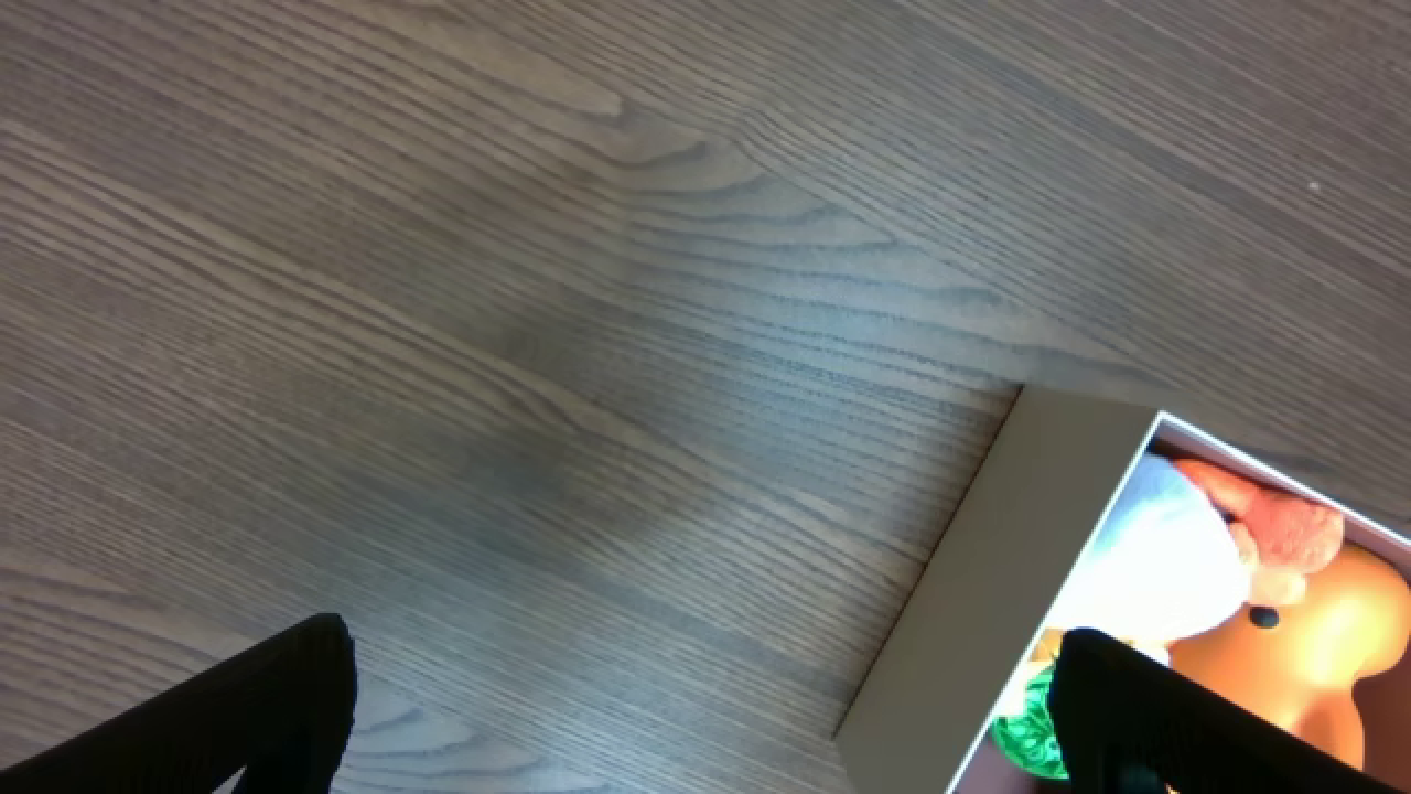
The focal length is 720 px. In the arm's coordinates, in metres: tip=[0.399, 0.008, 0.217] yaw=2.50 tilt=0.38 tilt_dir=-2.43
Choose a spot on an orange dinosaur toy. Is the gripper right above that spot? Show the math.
Orange dinosaur toy: pixel (1286, 528)
Going straight down, the gripper lands at: (662, 431)
Offset right in the picture ~ 0.222 m
Offset up in the picture ~ -0.024 m
Picture right, in the arm's axes = (cos(yaw), sin(yaw)) = (cos(2.50), sin(2.50)) = (-0.801, 0.598)
Picture up, in the arm's axes = (-sin(yaw), cos(yaw)) = (-0.598, -0.801)
Move = offset right * picture right + offset up * picture up = 0.222 * (-0.801, 0.598) + (-0.024) * (-0.598, -0.801) = (-0.163, 0.152) m
New position = tip + move = (0.399, 0.008) + (-0.163, 0.152) = (0.236, 0.160) m
Length of the move = sqrt((-0.163)**2 + 0.152**2) = 0.223 m
Lined up (within 0.02 m)? 0.223 >= 0.02, so no
